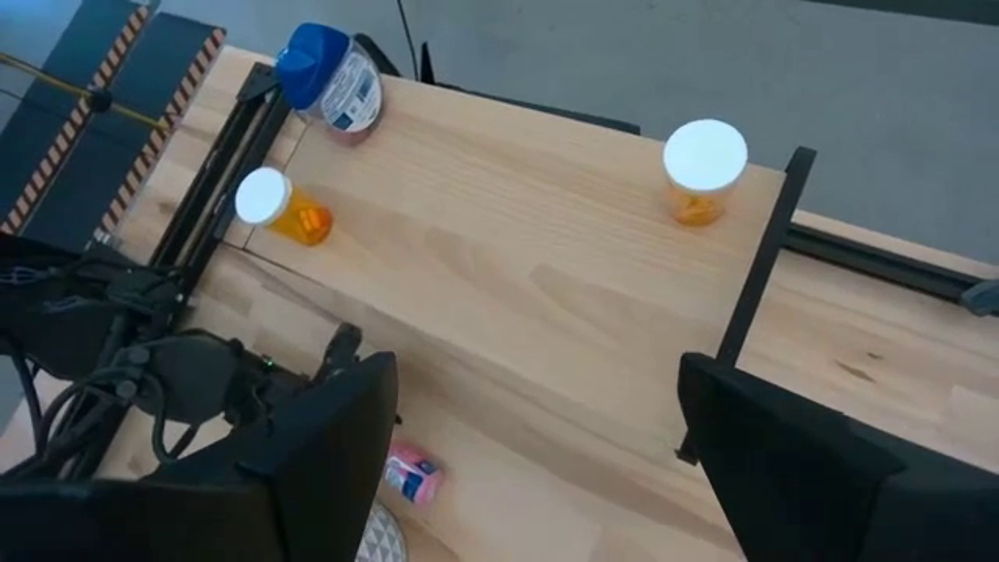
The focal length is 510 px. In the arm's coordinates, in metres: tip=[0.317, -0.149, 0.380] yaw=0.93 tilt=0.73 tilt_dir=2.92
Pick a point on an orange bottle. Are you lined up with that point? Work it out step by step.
Orange bottle: at (275, 208)
Spot straight below the gripper: (640, 417)
Offset right in the image ~ -0.242 m
Offset up in the image ~ 0.147 m
Image right, in the arm's axes = (cos(yaw), sin(yaw)) = (cos(0.93), sin(0.93)) = (0.598, 0.802)
Image up, in the arm's axes = (-sin(yaw), cos(yaw)) = (-0.802, 0.598)
Move = offset right * image right + offset up * image up = -0.242 * (0.598, 0.802) + 0.147 * (-0.802, 0.598) = (-0.263, -0.106) m
Target = tip + move = (0.317, -0.149) + (-0.263, -0.106) = (0.054, -0.255) m
Distance to move = sqrt((-0.263)**2 + (-0.106)**2) = 0.284 m
Lined up (within 0.02 m)? 0.284 >= 0.02, so no
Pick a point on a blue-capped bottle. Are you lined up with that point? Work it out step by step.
Blue-capped bottle: at (328, 72)
Spot straight below the gripper: (640, 417)
Offset right in the image ~ -0.200 m
Offset up in the image ~ 0.249 m
Image right, in the arm's axes = (cos(yaw), sin(yaw)) = (cos(0.93), sin(0.93)) = (0.598, 0.802)
Image up, in the arm's axes = (-sin(yaw), cos(yaw)) = (-0.802, 0.598)
Move = offset right * image right + offset up * image up = -0.200 * (0.598, 0.802) + 0.249 * (-0.802, 0.598) = (-0.319, -0.011) m
Target = tip + move = (0.317, -0.149) + (-0.319, -0.011) = (-0.002, -0.160) m
Distance to move = sqrt((-0.319)**2 + (-0.011)**2) = 0.319 m
Lined up (within 0.02 m)? 0.319 >= 0.02, so no
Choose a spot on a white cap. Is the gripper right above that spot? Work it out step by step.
White cap: at (706, 153)
Spot straight below the gripper: (640, 417)
Offset right in the image ~ 0.053 m
Offset up in the image ~ 0.142 m
Image right, in the arm's axes = (cos(yaw), sin(yaw)) = (cos(0.93), sin(0.93)) = (0.598, 0.802)
Image up, in the arm's axes = (-sin(yaw), cos(yaw)) = (-0.802, 0.598)
Move = offset right * image right + offset up * image up = 0.053 * (0.598, 0.802) + 0.142 * (-0.802, 0.598) = (-0.082, 0.127) m
Target = tip + move = (0.317, -0.149) + (-0.082, 0.127) = (0.235, -0.022) m
Distance to move = sqrt((-0.082)**2 + 0.127**2) = 0.151 m
Lined up (within 0.02 m)? 0.151 >= 0.02, so no
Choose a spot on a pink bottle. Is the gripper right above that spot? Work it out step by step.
Pink bottle: at (414, 475)
Spot straight below the gripper: (640, 417)
Offset right in the image ~ -0.214 m
Offset up in the image ~ -0.046 m
Image right, in the arm's axes = (cos(yaw), sin(yaw)) = (cos(0.93), sin(0.93)) = (0.598, 0.802)
Image up, in the arm's axes = (-sin(yaw), cos(yaw)) = (-0.802, 0.598)
Move = offset right * image right + offset up * image up = -0.214 * (0.598, 0.802) + (-0.046) * (-0.802, 0.598) = (-0.091, -0.199) m
Target = tip + move = (0.317, -0.149) + (-0.091, -0.199) = (0.226, -0.348) m
Distance to move = sqrt((-0.091)**2 + (-0.199)**2) = 0.219 m
Lined up (within 0.02 m)? 0.219 >= 0.02, so no
